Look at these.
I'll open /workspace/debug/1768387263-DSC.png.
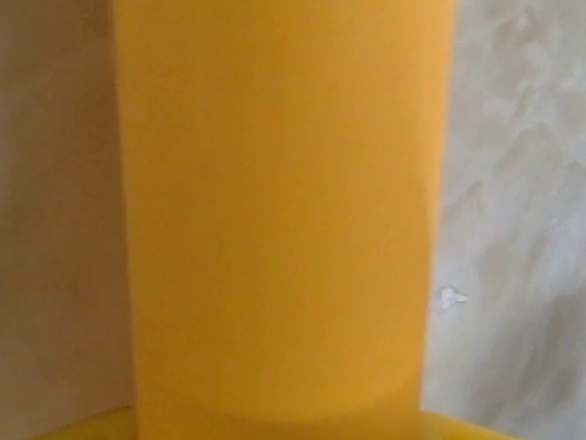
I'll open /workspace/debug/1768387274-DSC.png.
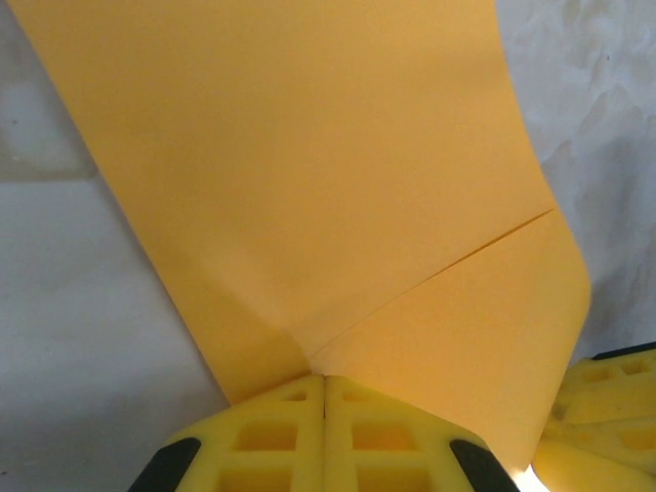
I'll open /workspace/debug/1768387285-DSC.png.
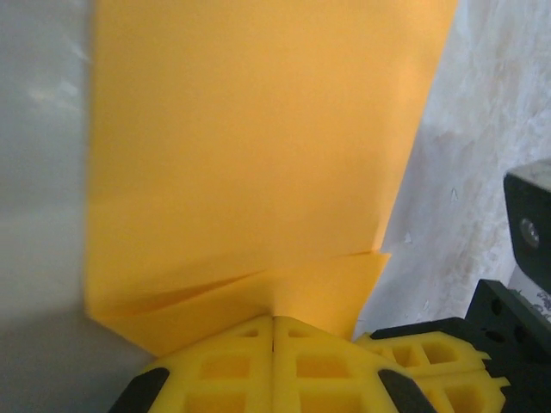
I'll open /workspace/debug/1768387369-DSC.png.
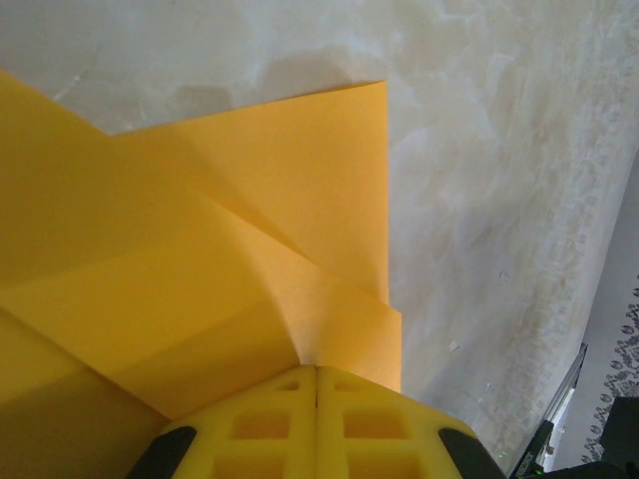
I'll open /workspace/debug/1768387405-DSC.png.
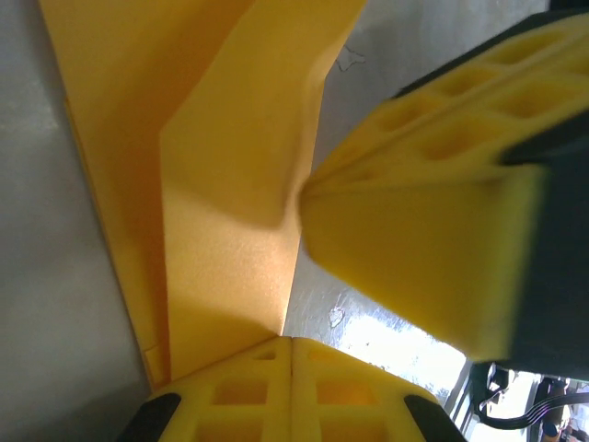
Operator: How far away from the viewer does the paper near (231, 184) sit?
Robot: about 2.7 in
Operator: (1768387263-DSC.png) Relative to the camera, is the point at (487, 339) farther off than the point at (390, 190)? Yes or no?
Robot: yes
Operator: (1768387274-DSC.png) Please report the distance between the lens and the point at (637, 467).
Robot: about 4.1 in
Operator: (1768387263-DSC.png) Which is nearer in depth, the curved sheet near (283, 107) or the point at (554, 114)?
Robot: the curved sheet near (283, 107)
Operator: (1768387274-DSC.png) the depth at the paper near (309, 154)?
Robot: about 3.1 in
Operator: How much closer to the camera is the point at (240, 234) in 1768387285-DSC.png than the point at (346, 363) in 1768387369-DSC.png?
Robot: 1.0 in
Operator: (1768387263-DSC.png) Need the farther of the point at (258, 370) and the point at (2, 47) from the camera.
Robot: the point at (2, 47)
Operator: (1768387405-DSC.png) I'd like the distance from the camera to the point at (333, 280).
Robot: about 4.4 in
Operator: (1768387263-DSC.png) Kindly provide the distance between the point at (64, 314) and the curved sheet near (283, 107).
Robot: about 2.4 in
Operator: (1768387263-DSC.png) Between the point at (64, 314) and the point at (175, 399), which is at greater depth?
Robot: the point at (64, 314)
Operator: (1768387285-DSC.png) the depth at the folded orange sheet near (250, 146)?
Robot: about 2.8 in
